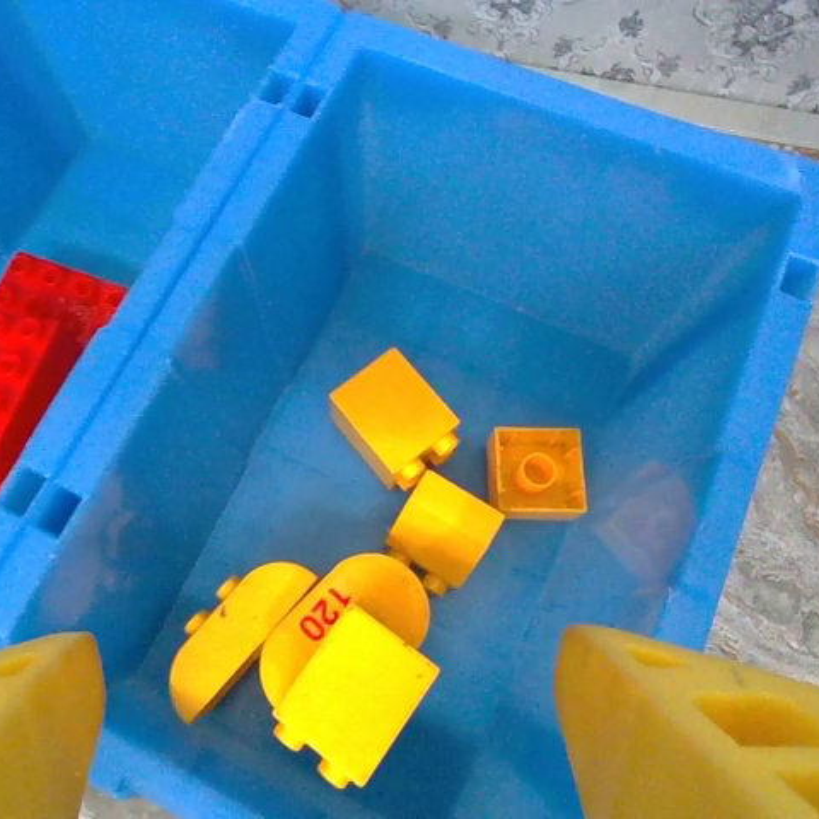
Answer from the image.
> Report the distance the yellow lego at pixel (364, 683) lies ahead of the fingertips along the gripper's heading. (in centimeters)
6.7 centimeters
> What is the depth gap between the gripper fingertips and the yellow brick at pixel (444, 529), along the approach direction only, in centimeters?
12.3 centimeters
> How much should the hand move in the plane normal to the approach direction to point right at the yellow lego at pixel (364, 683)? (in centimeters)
1.1 centimeters right, 7.8 centimeters down
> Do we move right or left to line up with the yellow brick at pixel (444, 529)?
right
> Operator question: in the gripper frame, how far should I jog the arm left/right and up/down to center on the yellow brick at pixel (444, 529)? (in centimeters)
4.2 centimeters right, 6.5 centimeters down
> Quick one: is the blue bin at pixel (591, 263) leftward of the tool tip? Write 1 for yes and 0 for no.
0
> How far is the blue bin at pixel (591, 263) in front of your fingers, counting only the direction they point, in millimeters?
168 millimeters
